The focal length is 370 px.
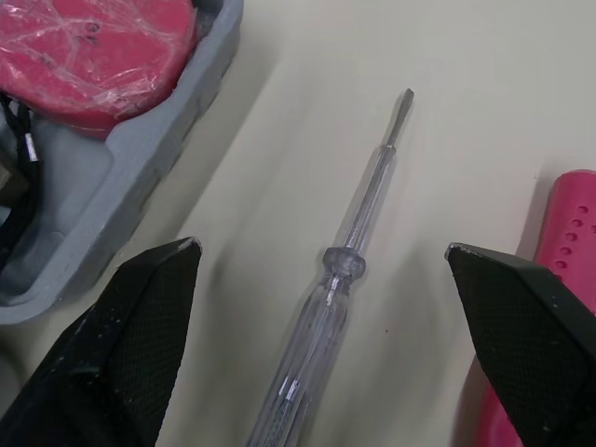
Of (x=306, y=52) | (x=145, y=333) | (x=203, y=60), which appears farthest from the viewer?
(x=306, y=52)

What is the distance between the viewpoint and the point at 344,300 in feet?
0.363

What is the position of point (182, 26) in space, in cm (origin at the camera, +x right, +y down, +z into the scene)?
(-3.4, -5.9, 10.7)

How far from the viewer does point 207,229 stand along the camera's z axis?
112mm

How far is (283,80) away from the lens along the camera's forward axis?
12.4 cm

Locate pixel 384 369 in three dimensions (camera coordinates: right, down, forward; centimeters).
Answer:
(2.5, 4.2, 10.7)

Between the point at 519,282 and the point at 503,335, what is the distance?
12mm

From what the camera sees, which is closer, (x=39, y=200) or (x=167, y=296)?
(x=167, y=296)

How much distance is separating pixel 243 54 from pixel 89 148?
0.059 meters

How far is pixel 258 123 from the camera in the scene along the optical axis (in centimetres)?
12.0

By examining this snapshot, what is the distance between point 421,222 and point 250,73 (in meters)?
0.076

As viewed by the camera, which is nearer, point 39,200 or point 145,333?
point 145,333

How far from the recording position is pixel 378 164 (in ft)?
0.399

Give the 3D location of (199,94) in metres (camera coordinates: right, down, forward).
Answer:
(-0.030, -0.040, 0.110)

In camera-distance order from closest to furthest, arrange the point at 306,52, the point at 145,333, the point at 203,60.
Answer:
the point at 145,333, the point at 203,60, the point at 306,52

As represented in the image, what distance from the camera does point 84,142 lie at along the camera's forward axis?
0.366ft

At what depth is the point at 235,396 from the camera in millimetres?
103

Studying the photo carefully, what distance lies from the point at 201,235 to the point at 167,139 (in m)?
0.030

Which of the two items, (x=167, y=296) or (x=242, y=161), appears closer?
(x=167, y=296)

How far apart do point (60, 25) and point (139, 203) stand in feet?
0.192

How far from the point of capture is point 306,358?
107 millimetres

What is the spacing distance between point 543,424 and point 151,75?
12.1 cm

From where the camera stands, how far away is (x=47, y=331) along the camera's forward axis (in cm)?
10.2
